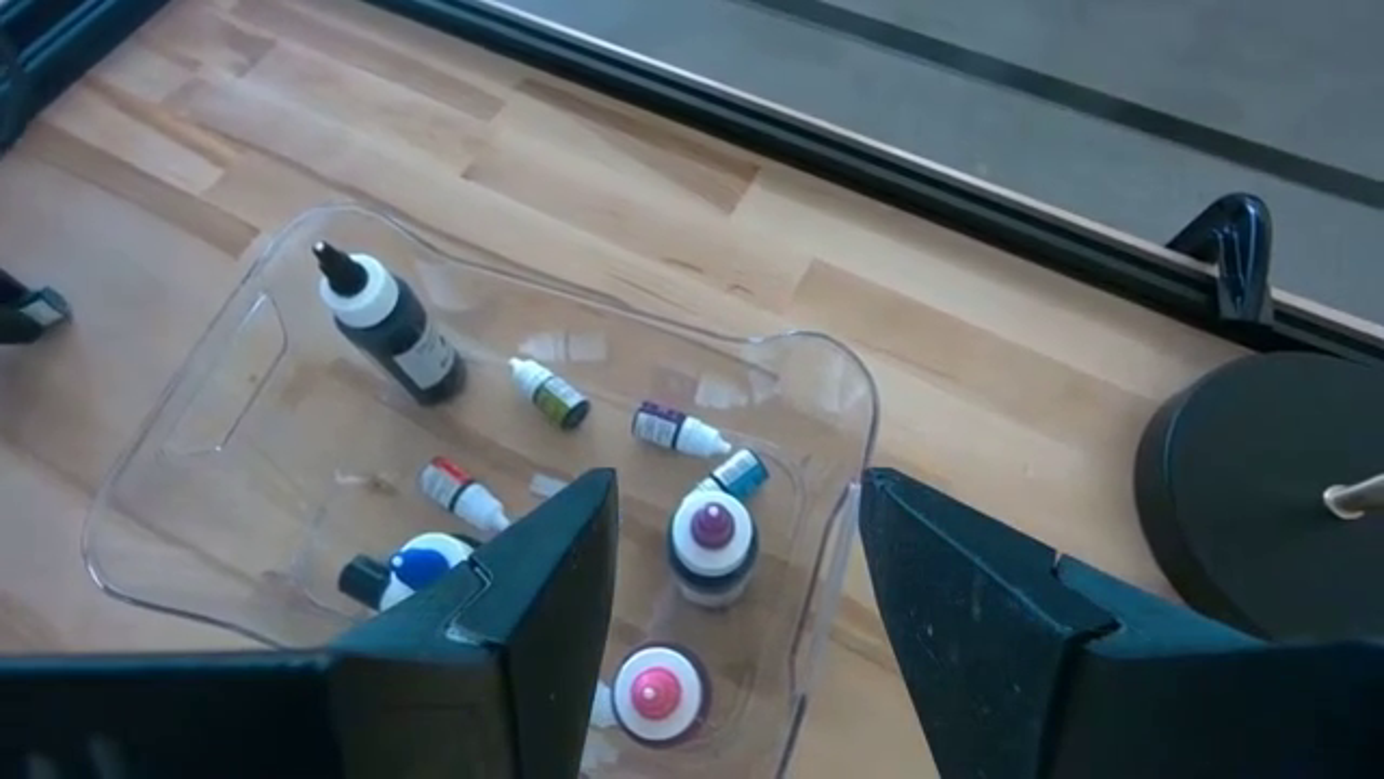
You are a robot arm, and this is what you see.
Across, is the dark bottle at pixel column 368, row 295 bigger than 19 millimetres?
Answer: Yes.
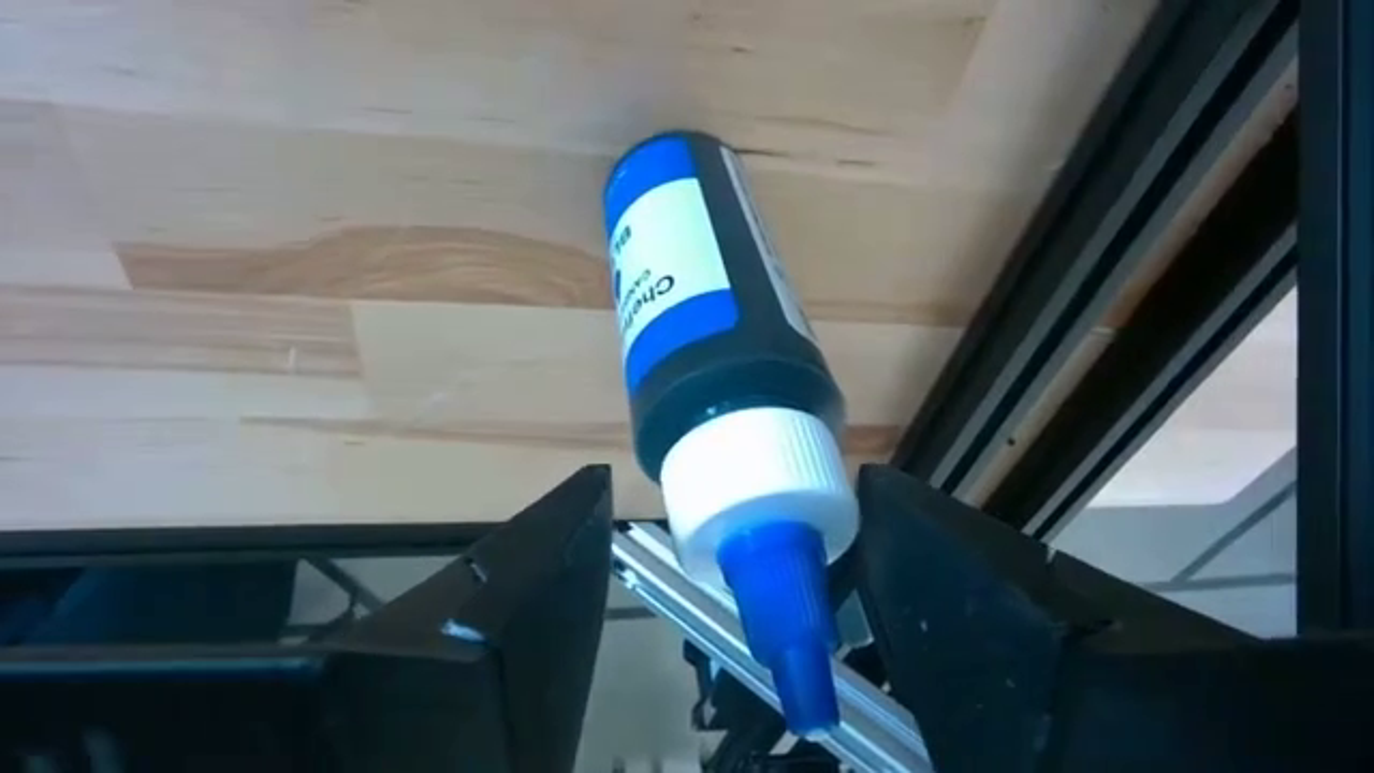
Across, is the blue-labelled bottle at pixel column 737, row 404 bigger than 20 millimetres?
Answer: Yes.
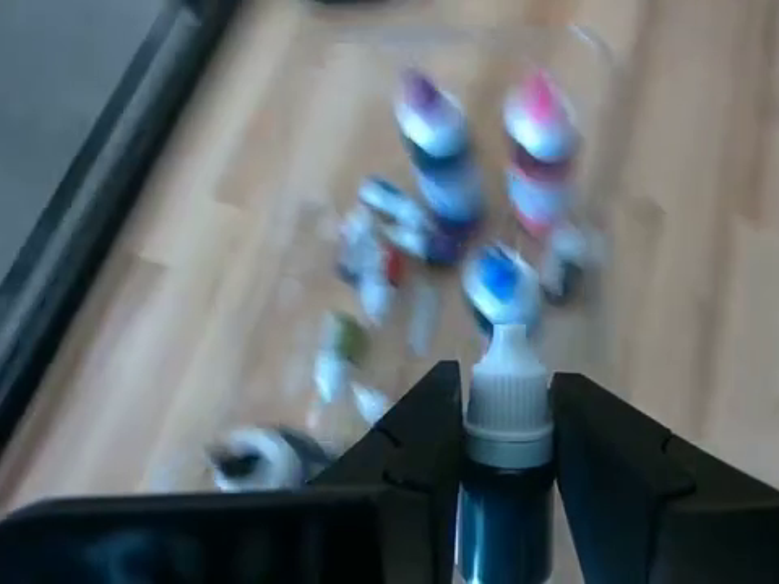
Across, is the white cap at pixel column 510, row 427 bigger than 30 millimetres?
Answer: No.
